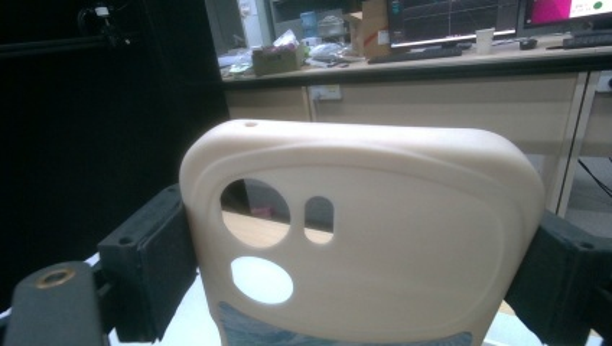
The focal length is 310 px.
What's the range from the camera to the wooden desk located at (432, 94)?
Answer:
1434mm
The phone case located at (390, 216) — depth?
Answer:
71mm
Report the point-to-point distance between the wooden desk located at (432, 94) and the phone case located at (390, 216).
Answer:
1519mm
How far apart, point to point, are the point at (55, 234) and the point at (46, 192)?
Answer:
148mm
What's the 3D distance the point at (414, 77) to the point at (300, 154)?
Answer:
1399mm
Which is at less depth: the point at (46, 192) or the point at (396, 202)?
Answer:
the point at (396, 202)
